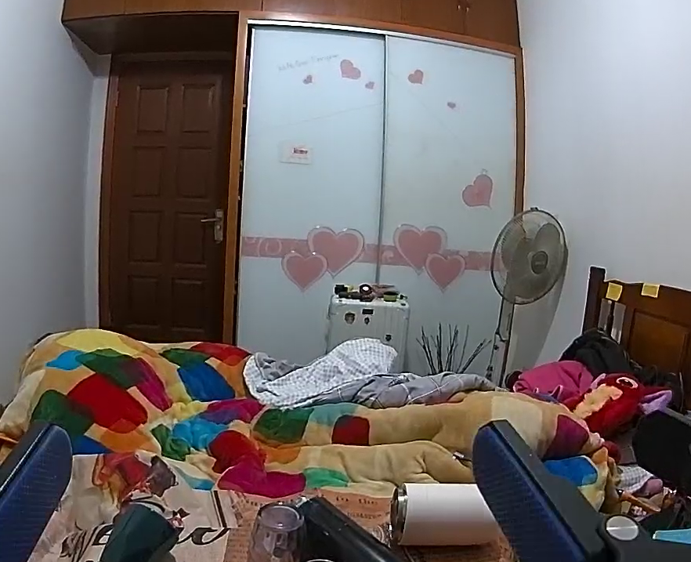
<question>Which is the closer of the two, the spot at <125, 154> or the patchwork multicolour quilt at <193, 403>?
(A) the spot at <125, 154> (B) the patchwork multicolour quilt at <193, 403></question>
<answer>(B) the patchwork multicolour quilt at <193, 403></answer>
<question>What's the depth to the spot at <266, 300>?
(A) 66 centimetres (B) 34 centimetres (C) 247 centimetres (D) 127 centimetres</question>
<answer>(C) 247 centimetres</answer>
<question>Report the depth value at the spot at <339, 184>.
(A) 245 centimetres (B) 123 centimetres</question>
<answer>(A) 245 centimetres</answer>
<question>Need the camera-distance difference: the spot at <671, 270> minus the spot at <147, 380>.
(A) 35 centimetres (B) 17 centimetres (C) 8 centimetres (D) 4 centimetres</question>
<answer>(A) 35 centimetres</answer>
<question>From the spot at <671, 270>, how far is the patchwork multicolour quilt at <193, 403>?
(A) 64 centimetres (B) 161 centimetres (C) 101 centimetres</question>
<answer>(B) 161 centimetres</answer>
